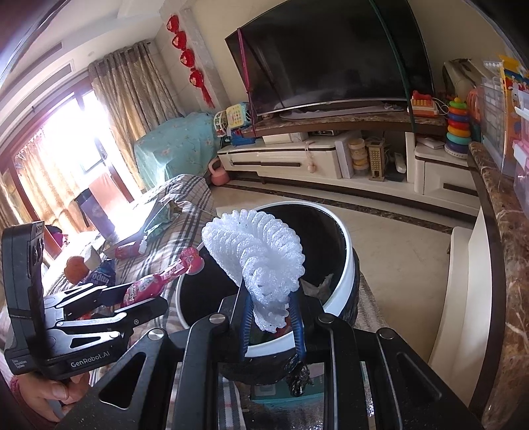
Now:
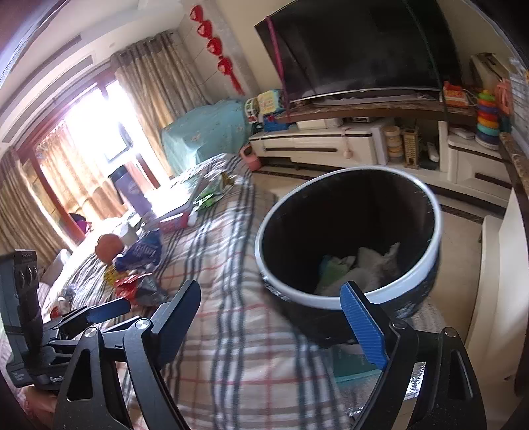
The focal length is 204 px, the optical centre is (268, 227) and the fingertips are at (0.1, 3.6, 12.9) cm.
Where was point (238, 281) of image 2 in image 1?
[165, 315]
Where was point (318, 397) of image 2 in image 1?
[224, 422]
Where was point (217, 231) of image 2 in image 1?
[158, 262]
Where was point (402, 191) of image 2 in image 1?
[328, 227]
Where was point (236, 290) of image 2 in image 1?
[161, 324]
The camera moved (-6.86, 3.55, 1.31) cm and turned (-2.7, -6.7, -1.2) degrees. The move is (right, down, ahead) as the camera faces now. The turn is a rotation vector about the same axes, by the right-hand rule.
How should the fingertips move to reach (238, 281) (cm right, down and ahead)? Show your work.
Match in image 1: (165, 315)
Lens distortion: too large to triangulate
Depth: about 21.0 cm
Right of the camera: about -3.2 cm
Down from the camera: about 5.7 cm
Offset = (right, down, depth) - fingertips = (-3.2, 5.7, 21.0) - (0.1, 3.6, 12.9) = (-3.3, 2.1, 8.1) cm
Between the fingers? no
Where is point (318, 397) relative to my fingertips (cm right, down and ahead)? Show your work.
Match in image 1: (224, 422)
Lens distortion: too large to triangulate
Depth: about 11.4 cm
Right of the camera: about 3.9 cm
Down from the camera: about 13.3 cm
Offset = (right, down, depth) - fingertips = (3.9, 13.3, 11.4) - (0.1, 3.6, 12.9) = (3.8, 9.7, -1.5) cm
Between the fingers? no
